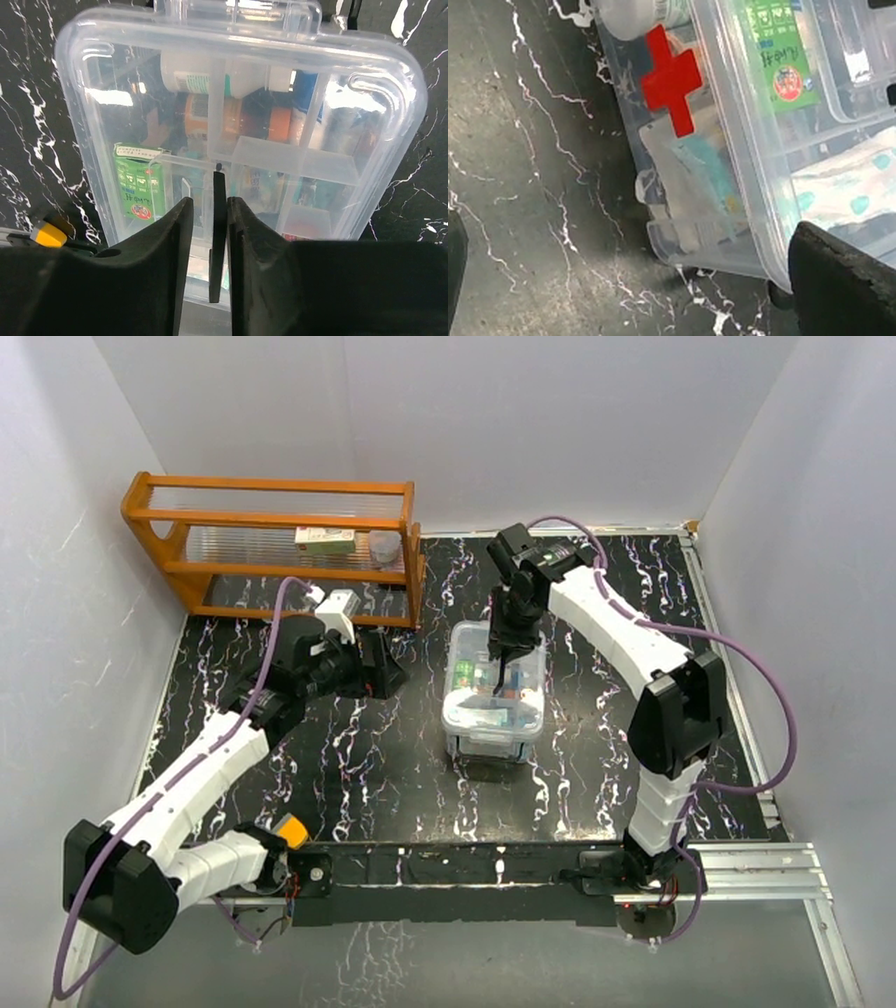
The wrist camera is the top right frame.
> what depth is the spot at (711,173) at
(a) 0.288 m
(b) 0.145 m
(a) 0.288 m
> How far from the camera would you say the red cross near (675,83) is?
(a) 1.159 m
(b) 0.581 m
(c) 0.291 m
(c) 0.291 m
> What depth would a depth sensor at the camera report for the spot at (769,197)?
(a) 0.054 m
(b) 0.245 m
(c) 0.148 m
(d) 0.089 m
(b) 0.245 m
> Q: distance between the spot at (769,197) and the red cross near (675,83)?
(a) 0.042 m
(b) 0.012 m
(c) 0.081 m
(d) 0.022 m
(c) 0.081 m
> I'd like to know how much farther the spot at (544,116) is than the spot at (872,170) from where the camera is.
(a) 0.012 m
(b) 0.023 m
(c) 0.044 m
(c) 0.044 m
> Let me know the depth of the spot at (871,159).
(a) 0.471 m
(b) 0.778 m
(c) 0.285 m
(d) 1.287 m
(c) 0.285 m
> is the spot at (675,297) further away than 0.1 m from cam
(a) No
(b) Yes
(b) Yes
